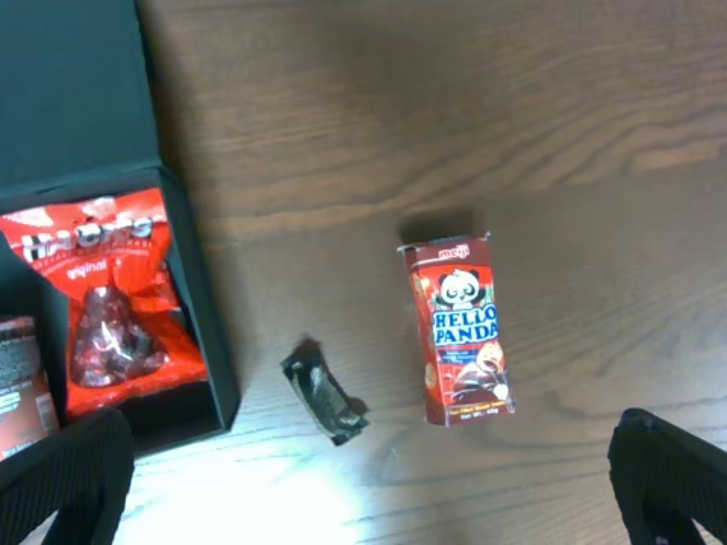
Taking depth into account, the spot at (165, 43) and the spot at (585, 298) are 16.6 inches apart.
The distance between the lens and the spot at (120, 117) is 12.7 inches.
The distance separating the spot at (565, 444) and the spot at (120, 117) is roughly 17.5 inches.
The range from the camera to the spot at (585, 298) is 17.6 inches.
The distance from the camera to the spot at (430, 513) is 16.6 inches.
The spot at (565, 444) is at a depth of 17.4 inches.
